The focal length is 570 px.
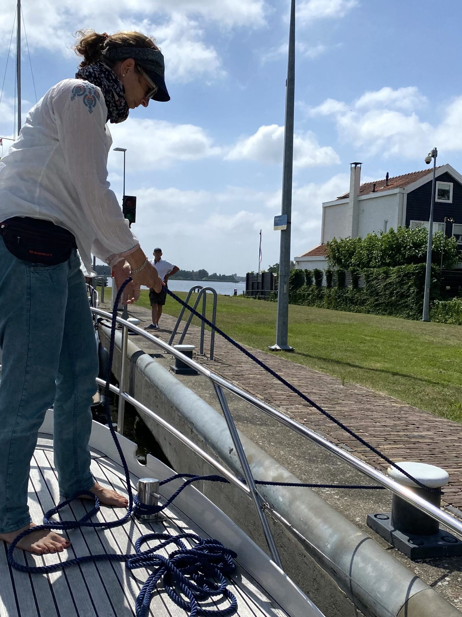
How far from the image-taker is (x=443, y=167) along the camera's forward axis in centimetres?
3400

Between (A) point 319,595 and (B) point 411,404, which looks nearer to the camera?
(A) point 319,595

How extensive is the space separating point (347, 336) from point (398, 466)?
40.8 feet

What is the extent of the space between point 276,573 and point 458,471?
9.01 feet

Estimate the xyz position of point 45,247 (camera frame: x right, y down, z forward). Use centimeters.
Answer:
(-67, -22, 207)

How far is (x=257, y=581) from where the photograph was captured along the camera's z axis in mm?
2004

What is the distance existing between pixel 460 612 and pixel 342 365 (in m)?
7.60

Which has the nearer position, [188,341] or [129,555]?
[129,555]

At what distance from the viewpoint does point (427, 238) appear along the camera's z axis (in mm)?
25836

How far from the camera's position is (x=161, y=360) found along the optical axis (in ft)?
25.4

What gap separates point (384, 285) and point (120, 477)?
958 inches

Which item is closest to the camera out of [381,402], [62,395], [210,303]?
[62,395]

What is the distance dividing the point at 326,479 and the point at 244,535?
5.03 feet

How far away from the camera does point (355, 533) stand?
8.07 feet

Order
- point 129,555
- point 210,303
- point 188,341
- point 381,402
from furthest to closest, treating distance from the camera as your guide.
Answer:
point 210,303 > point 188,341 > point 381,402 > point 129,555

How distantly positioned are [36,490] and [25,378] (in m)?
0.79

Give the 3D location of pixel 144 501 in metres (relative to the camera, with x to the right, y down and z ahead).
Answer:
(-0.37, 0.81, 2.42)

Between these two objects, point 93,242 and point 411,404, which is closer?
point 93,242

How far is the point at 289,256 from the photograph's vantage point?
11207 millimetres

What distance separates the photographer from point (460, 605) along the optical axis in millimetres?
2215

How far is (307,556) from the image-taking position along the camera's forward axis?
2689 mm

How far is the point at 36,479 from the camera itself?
272 cm

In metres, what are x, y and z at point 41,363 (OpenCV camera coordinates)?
(-0.69, 0.20, 2.10)
